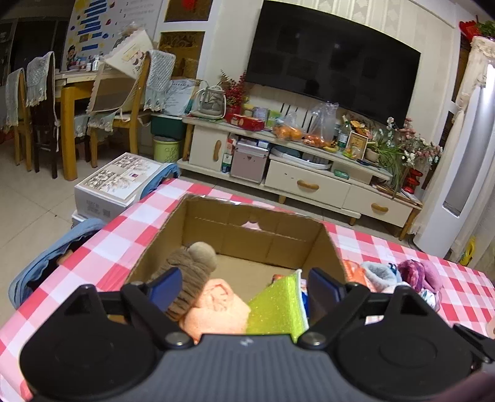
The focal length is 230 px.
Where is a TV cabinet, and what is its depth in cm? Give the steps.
Location: (309, 176)
Endpoints: (291, 198), (307, 145)
Size in the image = √((307 − 291)² + (198 − 145)²) = 55 px
Physical size ≈ 34.7 cm
Distance from the camera = focal length × physical size ÷ size in the image = 230 × 34.7 ÷ 55 = 145.1 cm
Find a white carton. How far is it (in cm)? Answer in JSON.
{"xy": [114, 182], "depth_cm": 50.4}
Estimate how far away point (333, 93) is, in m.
1.317
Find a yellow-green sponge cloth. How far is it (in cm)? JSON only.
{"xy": [278, 305], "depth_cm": 22.7}
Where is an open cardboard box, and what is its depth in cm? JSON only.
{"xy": [265, 238], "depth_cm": 35.1}
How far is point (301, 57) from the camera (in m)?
1.242
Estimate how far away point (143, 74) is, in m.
1.120
